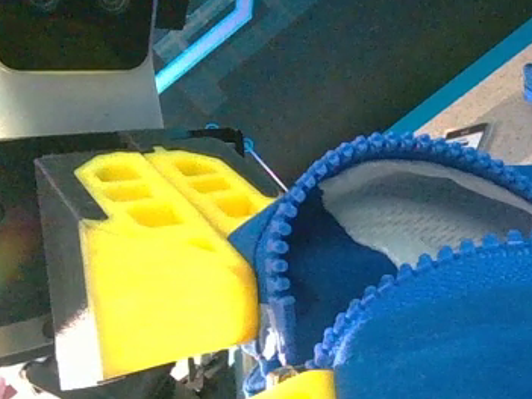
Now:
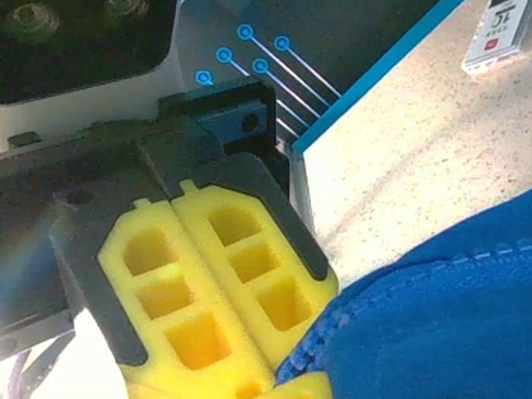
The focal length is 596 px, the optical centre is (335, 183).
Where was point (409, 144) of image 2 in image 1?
hidden
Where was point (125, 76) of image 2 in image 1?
moved
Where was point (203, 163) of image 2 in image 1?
moved
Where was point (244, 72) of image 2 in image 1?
hidden
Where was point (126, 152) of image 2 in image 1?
moved
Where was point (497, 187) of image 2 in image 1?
hidden
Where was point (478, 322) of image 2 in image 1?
on the gripper
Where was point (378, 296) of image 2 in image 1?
on the gripper
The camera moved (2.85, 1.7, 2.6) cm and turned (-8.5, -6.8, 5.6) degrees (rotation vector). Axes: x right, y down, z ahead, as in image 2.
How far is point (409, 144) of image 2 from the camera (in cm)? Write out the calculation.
In image 1: hidden, so can't triangulate
Depth by eye: about 50.9 cm
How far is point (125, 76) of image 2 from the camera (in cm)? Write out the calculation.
In image 1: it moved, so can't triangulate
Depth by eye: about 13.4 cm
